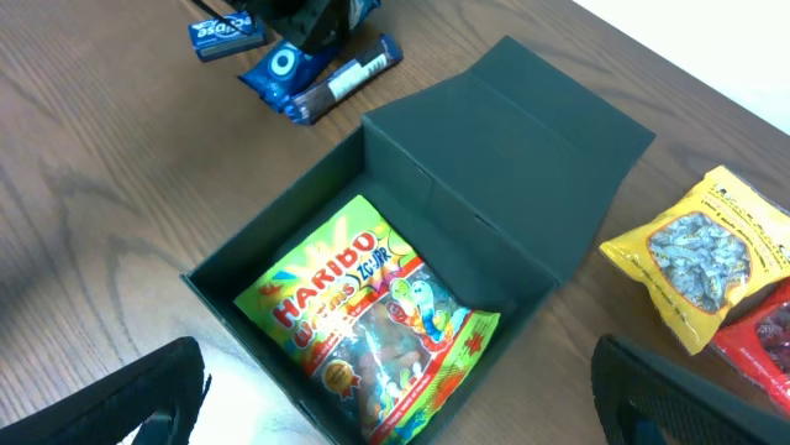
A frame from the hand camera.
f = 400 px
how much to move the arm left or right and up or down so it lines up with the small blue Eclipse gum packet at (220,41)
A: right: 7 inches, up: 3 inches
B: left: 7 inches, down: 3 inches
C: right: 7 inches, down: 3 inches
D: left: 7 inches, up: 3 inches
D
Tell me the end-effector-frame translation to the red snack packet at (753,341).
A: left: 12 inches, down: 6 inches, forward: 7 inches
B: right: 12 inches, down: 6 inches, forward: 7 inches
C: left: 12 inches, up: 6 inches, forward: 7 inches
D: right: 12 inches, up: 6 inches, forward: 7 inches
B
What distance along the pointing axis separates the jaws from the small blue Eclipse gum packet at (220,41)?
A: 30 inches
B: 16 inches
B
